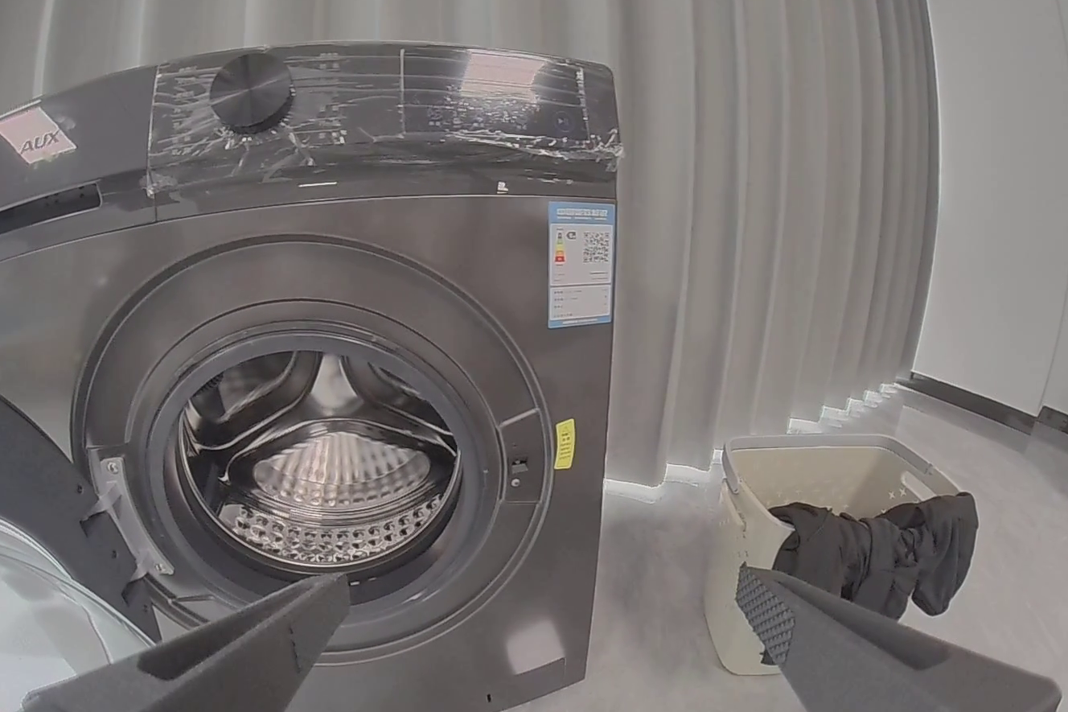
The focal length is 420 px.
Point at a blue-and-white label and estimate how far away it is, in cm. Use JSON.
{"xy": [579, 258], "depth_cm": 35.8}
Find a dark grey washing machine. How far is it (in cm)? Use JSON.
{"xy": [301, 297], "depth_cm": 29.2}
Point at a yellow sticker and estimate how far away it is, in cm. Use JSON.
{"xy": [568, 425], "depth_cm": 40.6}
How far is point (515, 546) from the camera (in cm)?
43.6
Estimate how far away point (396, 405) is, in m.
0.639
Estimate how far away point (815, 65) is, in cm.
89.3
